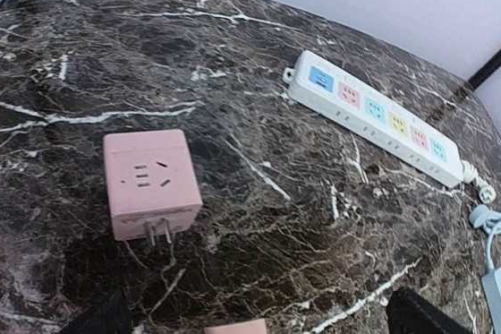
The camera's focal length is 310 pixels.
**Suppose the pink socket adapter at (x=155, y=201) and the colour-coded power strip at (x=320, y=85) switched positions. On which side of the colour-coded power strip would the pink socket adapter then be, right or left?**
right

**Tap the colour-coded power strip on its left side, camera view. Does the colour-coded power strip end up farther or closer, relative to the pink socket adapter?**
farther

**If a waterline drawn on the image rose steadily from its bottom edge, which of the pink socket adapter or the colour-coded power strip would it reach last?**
the colour-coded power strip

